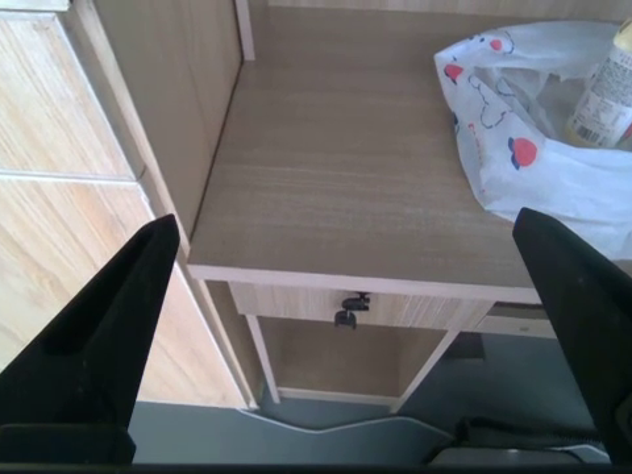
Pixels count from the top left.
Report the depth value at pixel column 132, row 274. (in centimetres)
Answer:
10.0 cm
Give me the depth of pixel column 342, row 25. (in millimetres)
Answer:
633 mm
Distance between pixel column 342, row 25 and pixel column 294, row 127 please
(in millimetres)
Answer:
228 mm
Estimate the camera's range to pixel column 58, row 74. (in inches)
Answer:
9.5 in
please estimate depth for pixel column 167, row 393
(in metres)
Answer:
0.840 m
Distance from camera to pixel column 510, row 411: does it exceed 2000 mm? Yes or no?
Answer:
no
